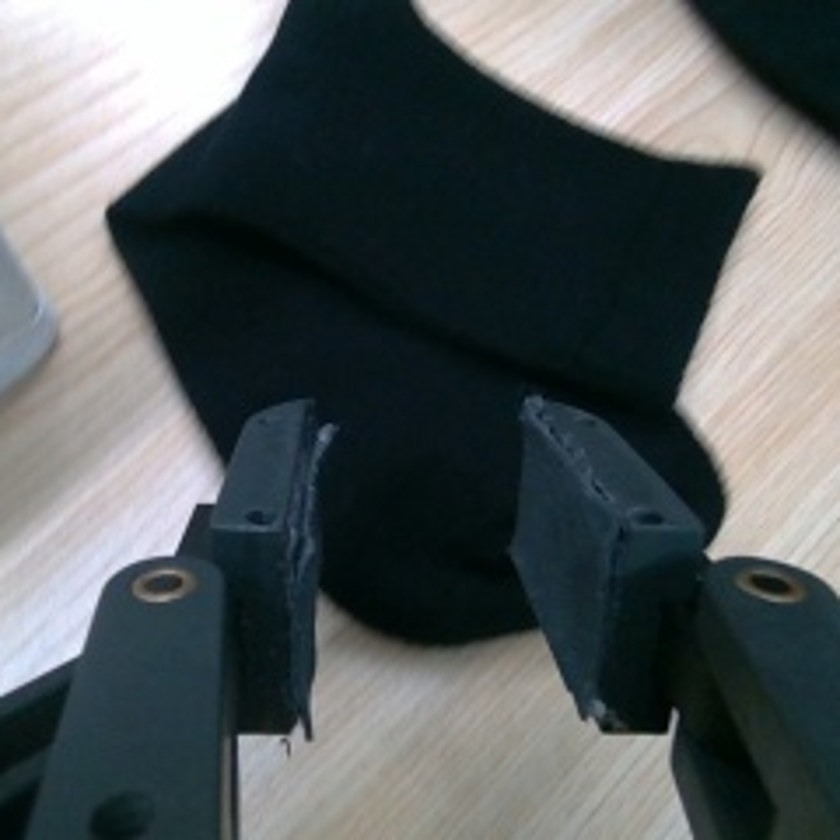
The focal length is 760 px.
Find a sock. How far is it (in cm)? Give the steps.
Pixel: (414, 257)
Opposite edges: (133, 189), (714, 473)
Span in pixels = √((714 - 133)² + (473 - 189)²) = 647 px
Physical span ≈ 13.8 cm
Distance = focal length × physical span / span in pixels = 760 × 13.8 / 647 = 16.2 cm
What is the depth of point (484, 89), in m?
0.186
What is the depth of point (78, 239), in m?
0.174
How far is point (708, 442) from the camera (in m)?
0.153
